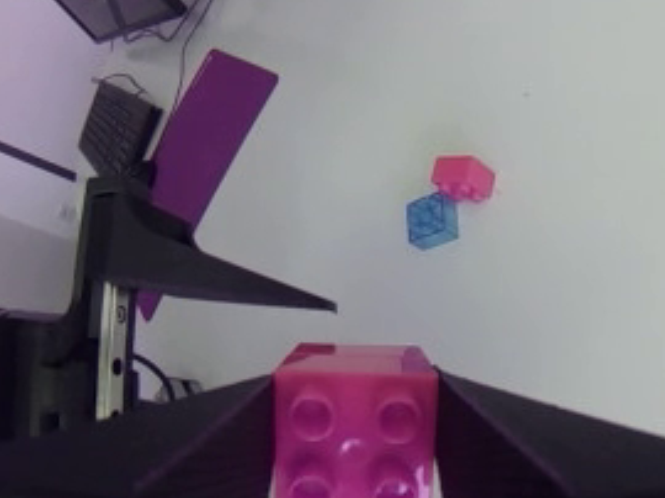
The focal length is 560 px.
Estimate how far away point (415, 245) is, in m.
0.401
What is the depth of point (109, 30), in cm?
110.0
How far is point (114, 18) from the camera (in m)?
1.020
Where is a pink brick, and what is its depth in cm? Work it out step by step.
Pixel: (464, 178)
Opposite edges: (429, 179), (493, 179)
Apparent span = 493 − 429 = 64 px
Physical span ≈ 4.4 cm
Depth = focal length × physical span / apparent span = 560 × 4.4 / 64 = 38.5 cm
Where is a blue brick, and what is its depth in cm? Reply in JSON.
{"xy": [434, 218], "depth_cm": 38.8}
